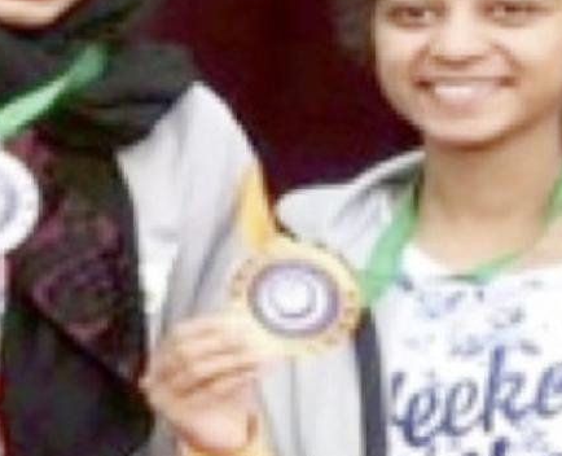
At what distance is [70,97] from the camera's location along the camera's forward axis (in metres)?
2.58

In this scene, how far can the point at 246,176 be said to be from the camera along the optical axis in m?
2.73

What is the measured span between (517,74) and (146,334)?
40 centimetres

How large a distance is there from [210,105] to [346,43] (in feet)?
0.82

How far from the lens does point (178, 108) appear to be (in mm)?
2692

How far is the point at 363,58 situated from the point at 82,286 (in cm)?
48

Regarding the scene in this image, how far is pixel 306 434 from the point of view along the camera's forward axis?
2683mm

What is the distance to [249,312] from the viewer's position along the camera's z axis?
2.50m

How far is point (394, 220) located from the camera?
2.76 meters

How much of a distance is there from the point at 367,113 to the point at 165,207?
10.5ft

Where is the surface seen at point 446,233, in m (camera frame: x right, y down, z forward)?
(0.15, 0.01, 2.74)

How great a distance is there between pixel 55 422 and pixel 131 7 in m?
0.38

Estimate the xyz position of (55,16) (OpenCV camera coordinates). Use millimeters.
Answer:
(-195, -183, 2598)

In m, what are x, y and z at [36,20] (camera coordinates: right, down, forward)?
(-0.21, -0.18, 2.59)

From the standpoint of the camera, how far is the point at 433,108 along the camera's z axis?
269cm

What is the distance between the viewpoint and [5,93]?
257 cm

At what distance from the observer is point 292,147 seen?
19.1 feet

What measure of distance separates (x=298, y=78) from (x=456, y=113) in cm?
314
